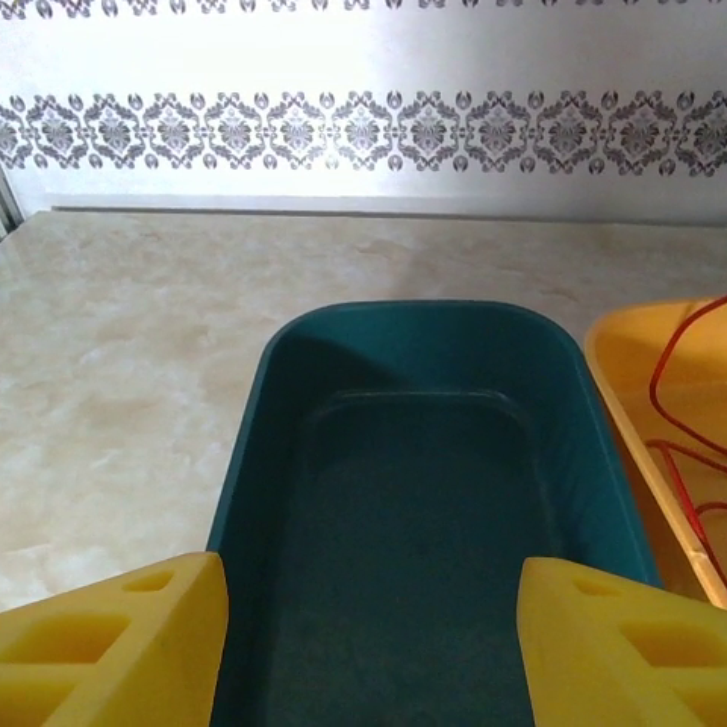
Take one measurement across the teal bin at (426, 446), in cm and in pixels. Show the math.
Actual size ≈ 16.3 cm
Edges: (217, 514), (636, 514)
Size in the image = 636 - 217 = 419 px
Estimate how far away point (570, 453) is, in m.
0.290
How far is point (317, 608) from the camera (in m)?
0.270
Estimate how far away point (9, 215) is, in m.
0.625
